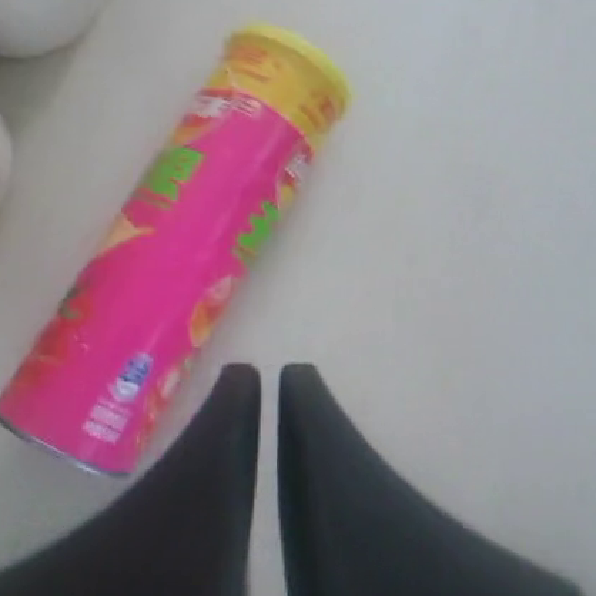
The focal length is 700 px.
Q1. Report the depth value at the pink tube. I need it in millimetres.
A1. That's 283 mm.

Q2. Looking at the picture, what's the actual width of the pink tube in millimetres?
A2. The pink tube: about 57 mm.

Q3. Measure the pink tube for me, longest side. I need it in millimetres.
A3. It measures roughly 193 mm.

